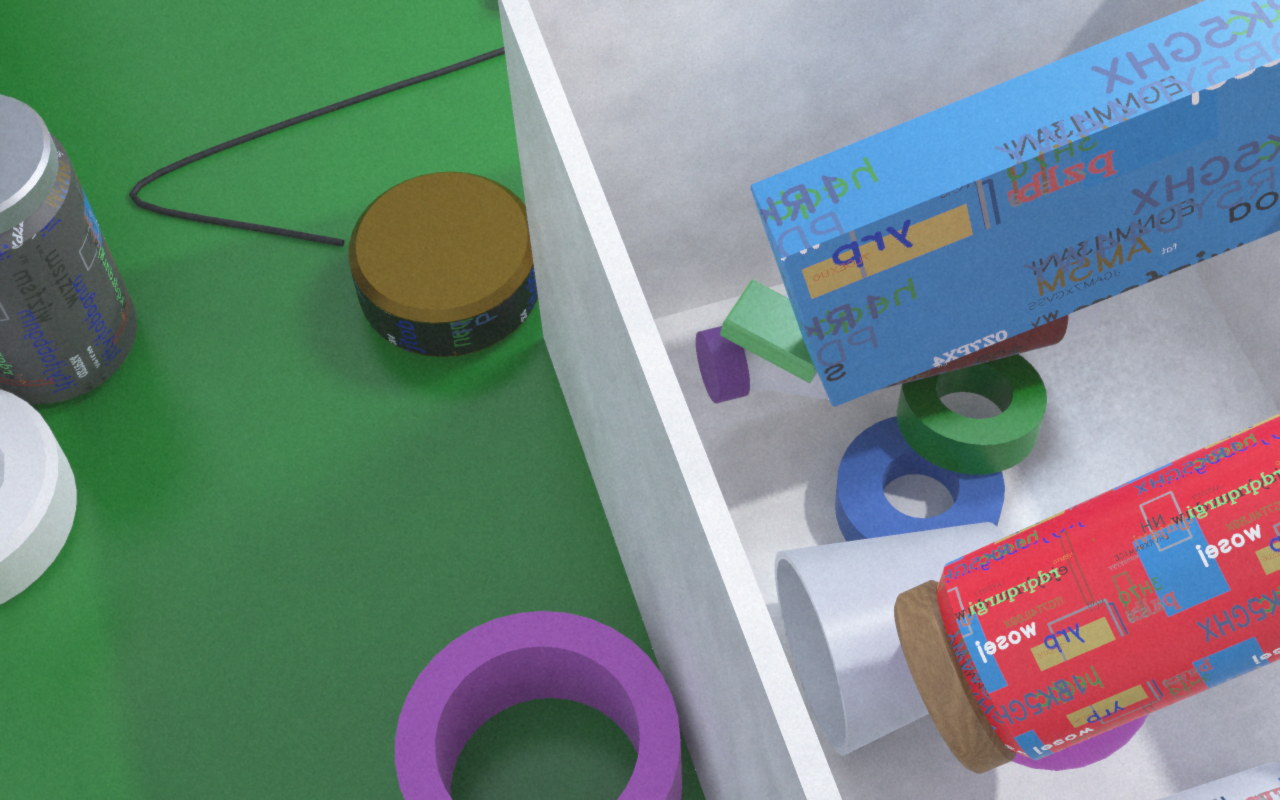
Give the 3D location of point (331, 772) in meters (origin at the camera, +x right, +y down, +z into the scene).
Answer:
(-0.122, 0.147, 0.748)

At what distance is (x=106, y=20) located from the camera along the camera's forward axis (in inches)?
38.36

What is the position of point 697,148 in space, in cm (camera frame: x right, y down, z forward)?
(2.3, -10.2, 76.7)

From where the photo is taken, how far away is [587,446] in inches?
31.61

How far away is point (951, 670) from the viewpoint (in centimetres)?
57.7

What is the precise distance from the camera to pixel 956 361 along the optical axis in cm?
76.7

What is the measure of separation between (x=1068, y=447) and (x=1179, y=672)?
25.8cm

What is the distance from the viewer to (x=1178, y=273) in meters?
0.86

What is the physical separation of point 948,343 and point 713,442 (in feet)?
0.50

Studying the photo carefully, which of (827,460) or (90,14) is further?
(90,14)

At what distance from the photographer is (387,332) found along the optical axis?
84.7 cm

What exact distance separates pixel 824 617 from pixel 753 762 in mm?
112

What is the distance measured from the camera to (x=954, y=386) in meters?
0.81

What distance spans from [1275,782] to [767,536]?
22.3cm

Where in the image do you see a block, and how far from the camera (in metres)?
[769, 330], 0.732 metres

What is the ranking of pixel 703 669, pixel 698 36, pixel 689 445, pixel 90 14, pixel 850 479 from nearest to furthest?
pixel 689 445 < pixel 703 669 < pixel 698 36 < pixel 850 479 < pixel 90 14

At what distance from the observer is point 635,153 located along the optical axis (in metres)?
0.76

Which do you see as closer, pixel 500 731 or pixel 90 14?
pixel 500 731
